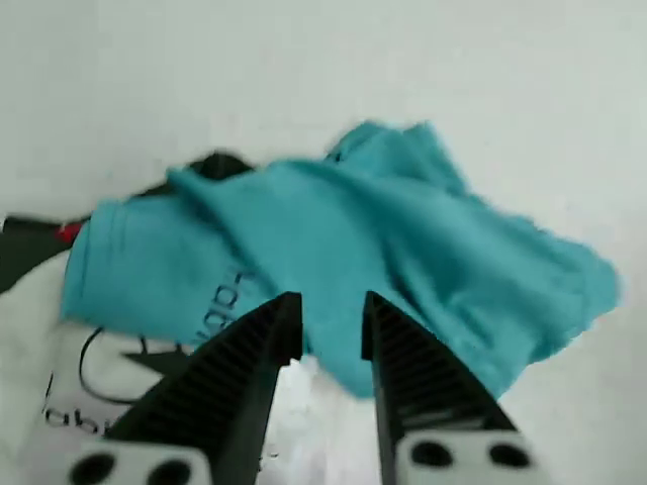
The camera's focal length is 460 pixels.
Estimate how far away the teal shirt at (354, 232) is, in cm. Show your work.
Physical size ≈ 17.2 cm
Edge pixels: (321, 361), (383, 127)
Size in the image = √((383 - 321)² + (361 - 127)²) = 242 px
Distance from the camera = focal length × physical size / size in the image = 460 × 17.2 / 242 = 32.7 cm
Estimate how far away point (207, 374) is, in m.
0.097
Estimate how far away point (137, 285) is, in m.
0.268
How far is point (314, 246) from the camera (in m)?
0.298
